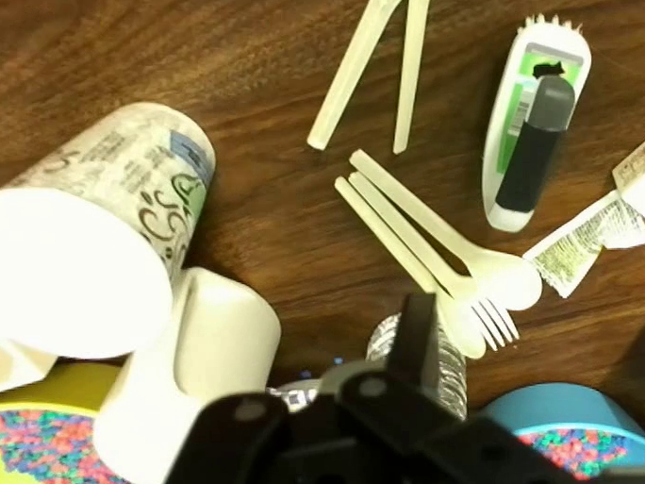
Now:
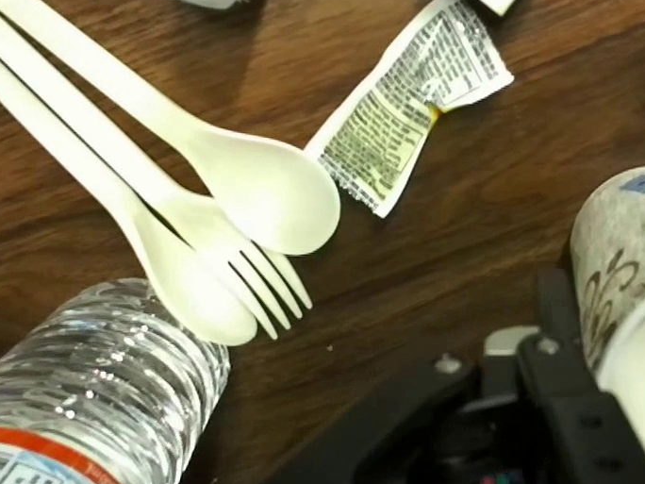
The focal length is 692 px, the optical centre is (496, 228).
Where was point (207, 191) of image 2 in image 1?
[469, 275]
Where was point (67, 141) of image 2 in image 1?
[403, 251]
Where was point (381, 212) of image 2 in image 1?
[563, 294]
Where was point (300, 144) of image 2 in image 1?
[522, 253]
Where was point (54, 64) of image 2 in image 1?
[401, 212]
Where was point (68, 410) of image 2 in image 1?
hidden
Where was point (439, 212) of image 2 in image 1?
[591, 288]
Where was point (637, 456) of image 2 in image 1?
on the gripper
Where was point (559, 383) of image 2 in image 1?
on the gripper
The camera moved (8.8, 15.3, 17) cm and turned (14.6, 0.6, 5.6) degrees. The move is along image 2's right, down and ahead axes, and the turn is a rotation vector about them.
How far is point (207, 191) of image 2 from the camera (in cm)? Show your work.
In image 1: (469, 275)
Lens distortion: small
With the camera's turn undone = (469, 275) rotated by (-14.6, -0.6, -5.6) degrees = (474, 462)
Shift in y = 462 − 191 = 271 px
Pixels from centre = 462 − 228 = 234 px
Depth = (focal length × move down − pixels from centre × move ahead) ÷ shift = (692 × 15.3 − 234 × 17) ÷ 271 = (10587.6 − 3978) ÷ 271 = 6609.6 ÷ 271 = 24.4 cm
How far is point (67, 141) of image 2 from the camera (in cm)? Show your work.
In image 1: (403, 251)
Lens distortion: small
With the camera's turn undone = (403, 251) rotated by (-14.6, -0.6, -5.6) degrees = (403, 443)
Shift in x = 403 − 67 = 336 px
Pixels from centre = 403 − 496 = -93 px
Depth = (focal length × move right − pixels from centre × move ahead) ÷ shift = (692 × 8.8 − (-93) × 17) ÷ 336 = (6089.6 − (-1581)) ÷ 336 = 7670.6 ÷ 336 = 22.8 cm
